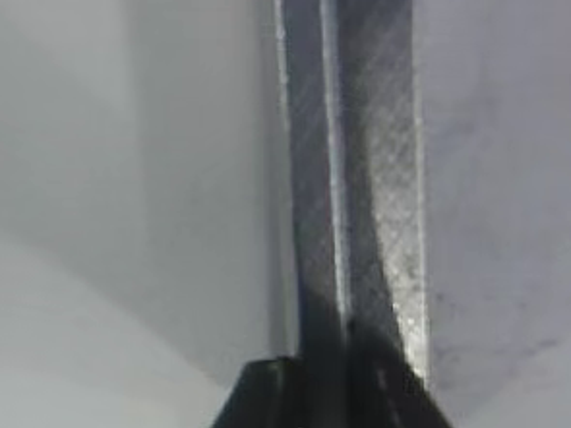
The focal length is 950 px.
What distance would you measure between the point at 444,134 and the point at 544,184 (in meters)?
0.016

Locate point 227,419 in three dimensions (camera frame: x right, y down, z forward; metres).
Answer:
(-0.006, 0.021, 0.100)

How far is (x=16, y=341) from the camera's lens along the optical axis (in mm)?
123

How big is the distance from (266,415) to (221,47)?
0.044 m

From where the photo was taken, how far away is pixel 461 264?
125 millimetres

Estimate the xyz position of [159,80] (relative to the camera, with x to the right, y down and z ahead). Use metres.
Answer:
(-0.015, -0.016, 0.114)

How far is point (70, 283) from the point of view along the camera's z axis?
0.121 metres

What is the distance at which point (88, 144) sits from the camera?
115mm

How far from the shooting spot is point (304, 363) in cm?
12.5

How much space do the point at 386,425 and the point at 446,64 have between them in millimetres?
44

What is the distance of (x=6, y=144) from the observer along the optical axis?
0.114m

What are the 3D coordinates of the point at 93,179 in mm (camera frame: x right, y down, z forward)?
(-23, -4, 117)

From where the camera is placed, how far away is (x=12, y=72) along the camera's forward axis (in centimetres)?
11.1

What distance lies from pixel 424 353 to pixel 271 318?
0.021m

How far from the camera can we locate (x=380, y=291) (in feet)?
0.407

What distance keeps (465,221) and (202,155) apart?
35mm

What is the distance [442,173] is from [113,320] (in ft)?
0.152

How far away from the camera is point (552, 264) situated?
12.7cm
